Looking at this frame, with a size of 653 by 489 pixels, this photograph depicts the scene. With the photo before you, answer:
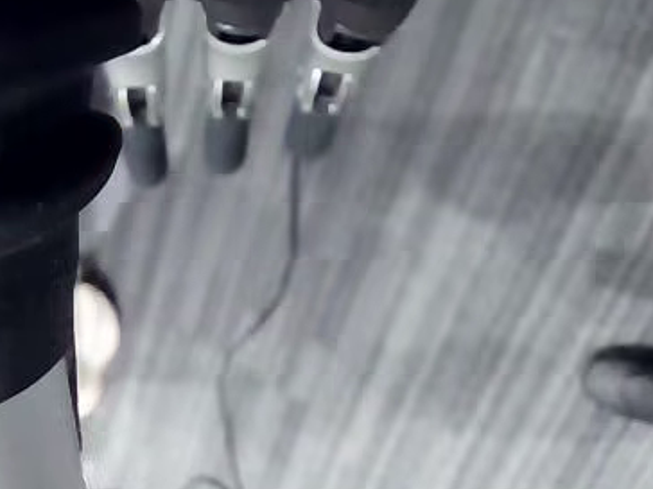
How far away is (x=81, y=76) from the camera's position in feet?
0.186

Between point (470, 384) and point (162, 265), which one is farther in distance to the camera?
point (162, 265)

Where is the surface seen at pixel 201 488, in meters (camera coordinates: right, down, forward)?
(-0.180, 0.354, 0.760)

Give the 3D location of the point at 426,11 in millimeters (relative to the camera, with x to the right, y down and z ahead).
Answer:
(100, -241, 587)

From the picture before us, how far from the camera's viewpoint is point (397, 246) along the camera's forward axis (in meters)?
0.616

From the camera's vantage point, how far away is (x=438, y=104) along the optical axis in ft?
1.925

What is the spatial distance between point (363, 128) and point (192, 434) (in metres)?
0.490

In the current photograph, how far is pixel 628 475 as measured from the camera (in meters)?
0.548

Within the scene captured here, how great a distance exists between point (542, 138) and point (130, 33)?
1.780ft

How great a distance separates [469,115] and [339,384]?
0.330 m

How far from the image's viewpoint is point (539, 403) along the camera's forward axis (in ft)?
1.878

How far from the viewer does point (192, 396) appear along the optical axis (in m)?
0.758

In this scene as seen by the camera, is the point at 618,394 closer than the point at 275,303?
Yes

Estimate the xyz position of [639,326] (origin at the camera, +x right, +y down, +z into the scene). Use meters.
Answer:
(0.277, 0.075, 0.540)

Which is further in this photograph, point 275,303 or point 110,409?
point 110,409

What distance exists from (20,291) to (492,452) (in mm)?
606

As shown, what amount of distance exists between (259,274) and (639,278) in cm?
39.5

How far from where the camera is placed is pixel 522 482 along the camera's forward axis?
58.0 cm

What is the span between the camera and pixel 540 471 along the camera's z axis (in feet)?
1.882

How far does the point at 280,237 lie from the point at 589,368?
0.348 meters

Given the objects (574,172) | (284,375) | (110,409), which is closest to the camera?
(574,172)

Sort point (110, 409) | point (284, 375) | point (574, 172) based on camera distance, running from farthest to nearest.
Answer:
point (110, 409), point (284, 375), point (574, 172)

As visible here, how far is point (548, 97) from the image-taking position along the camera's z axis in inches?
21.49
